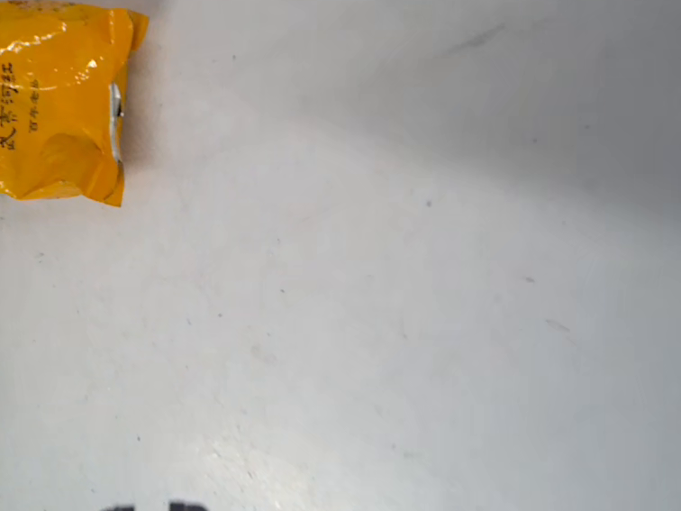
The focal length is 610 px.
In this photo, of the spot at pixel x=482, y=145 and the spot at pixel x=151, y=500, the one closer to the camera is the spot at pixel x=482, y=145.
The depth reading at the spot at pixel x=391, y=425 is 17 centimetres.
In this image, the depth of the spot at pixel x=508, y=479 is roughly 16 centimetres.
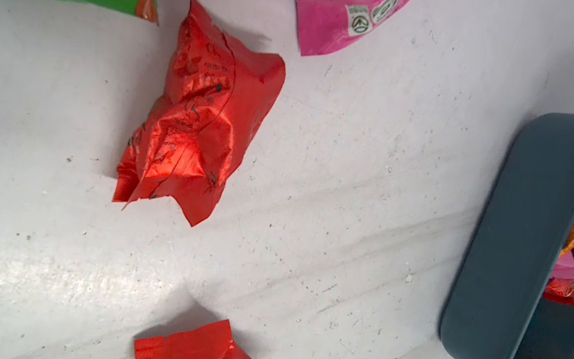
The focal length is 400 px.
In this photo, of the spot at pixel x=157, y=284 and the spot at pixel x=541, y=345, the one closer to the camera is the spot at pixel x=157, y=284.
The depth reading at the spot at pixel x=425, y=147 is 32 centimetres.
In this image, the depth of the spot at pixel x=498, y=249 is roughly 37 centimetres.
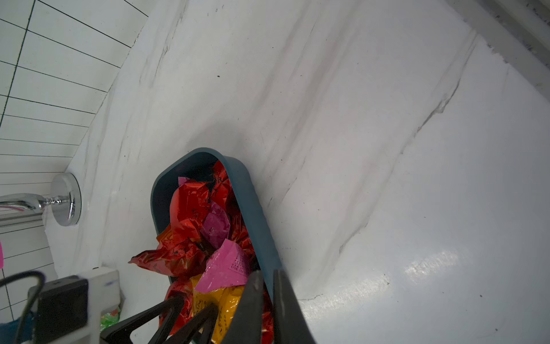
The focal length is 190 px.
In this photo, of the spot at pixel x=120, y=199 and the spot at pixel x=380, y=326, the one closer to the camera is the spot at pixel x=380, y=326.
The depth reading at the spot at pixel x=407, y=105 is 20 centimetres.
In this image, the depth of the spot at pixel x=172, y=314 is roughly 20 centimetres.
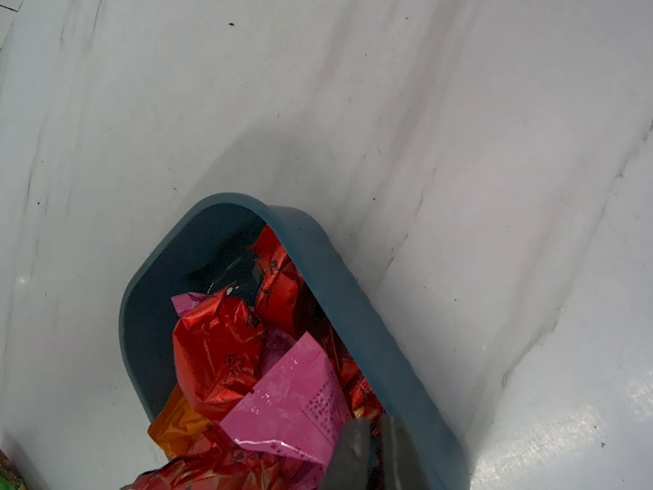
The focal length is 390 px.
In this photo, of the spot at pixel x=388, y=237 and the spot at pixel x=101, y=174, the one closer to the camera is the spot at pixel x=388, y=237.
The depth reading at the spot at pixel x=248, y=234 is 29 centimetres.
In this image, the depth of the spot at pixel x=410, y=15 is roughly 22 centimetres.
